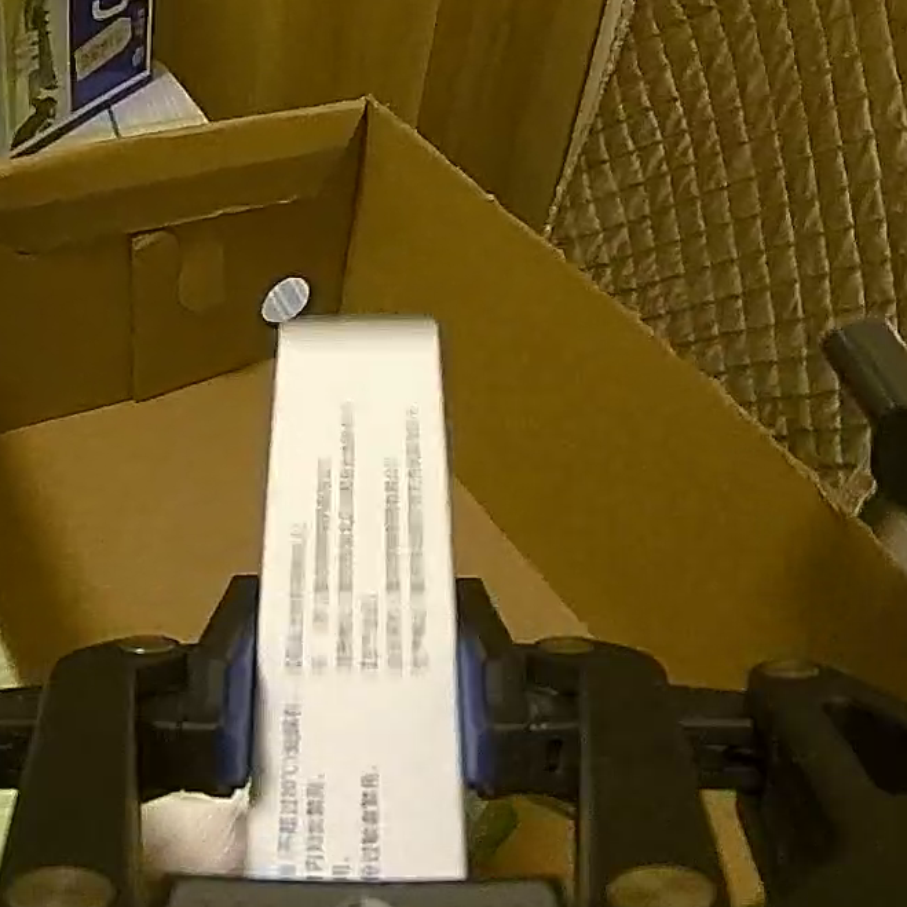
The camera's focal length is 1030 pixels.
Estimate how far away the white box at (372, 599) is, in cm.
13.1
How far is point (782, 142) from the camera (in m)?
0.738
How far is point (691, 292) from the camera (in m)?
0.837
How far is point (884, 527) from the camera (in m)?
0.795
